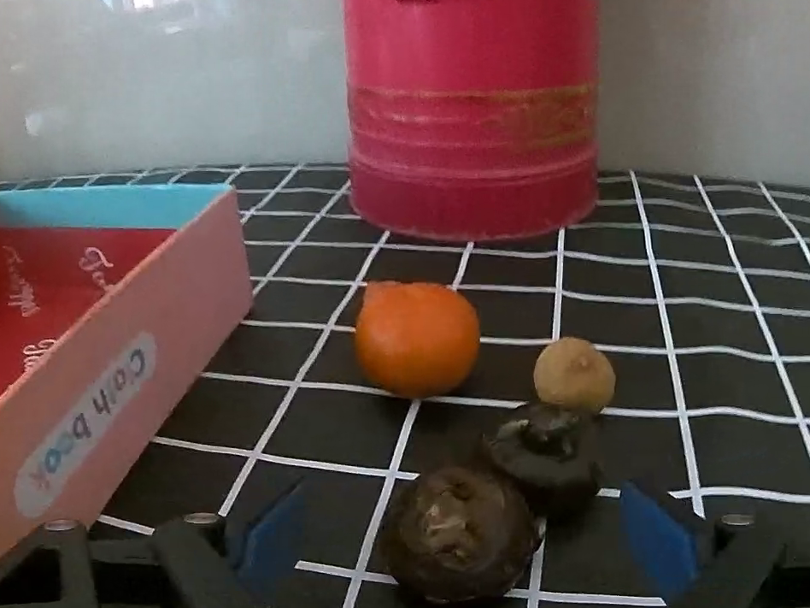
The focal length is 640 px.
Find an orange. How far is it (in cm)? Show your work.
Location: (417, 339)
Edges: (354, 339), (478, 342)
Span in the image = √((478 − 354)² + (342 − 339)²) = 124 px
Actual span ≈ 4.2 cm
Depth = focal length × actual span / span in the image = 640 × 4.2 / 124 = 21.7 cm
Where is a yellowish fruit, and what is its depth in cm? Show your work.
Location: (574, 377)
Edges: (536, 363), (614, 385)
Span in the image = √((614 − 536)² + (385 − 363)²) = 81 px
Actual span ≈ 2.7 cm
Depth = focal length × actual span / span in the image = 640 × 2.7 / 81 = 21.3 cm
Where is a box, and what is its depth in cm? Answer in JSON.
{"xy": [32, 339], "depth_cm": 25.5}
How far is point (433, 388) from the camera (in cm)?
21.5
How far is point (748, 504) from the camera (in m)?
0.177
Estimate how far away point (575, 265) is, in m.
0.307
